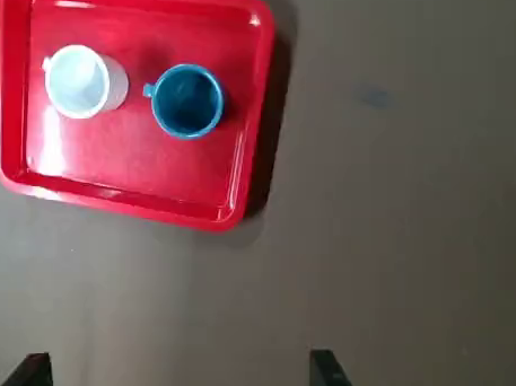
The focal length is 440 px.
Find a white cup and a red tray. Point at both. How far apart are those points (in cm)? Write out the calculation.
White cup: at (87, 84), depth ≈ 51.7 cm
Red tray: at (112, 160), depth ≈ 56.1 cm
Difference across the image ≈ 8.9 cm
Depth difference = 56.1 − 51.7 = 4.4 cm
Total distance = √(difference across the image² + depth difference²) = √(8.9² + 4.4²) = 9.9 cm
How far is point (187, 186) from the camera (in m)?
0.547
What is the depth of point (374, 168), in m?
0.495
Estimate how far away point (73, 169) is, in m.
0.574
